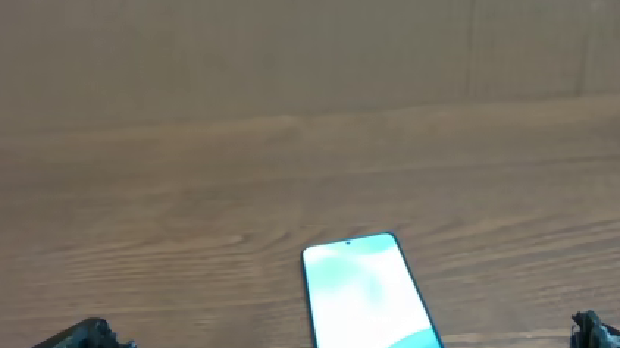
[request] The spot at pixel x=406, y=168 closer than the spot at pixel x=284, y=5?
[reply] yes
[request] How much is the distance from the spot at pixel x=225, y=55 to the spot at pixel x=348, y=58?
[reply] 0.153 metres
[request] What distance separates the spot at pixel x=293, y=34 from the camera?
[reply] 0.583 metres
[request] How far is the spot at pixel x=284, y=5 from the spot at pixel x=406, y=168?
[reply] 0.247 metres
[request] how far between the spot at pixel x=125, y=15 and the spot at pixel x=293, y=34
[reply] 0.199 metres
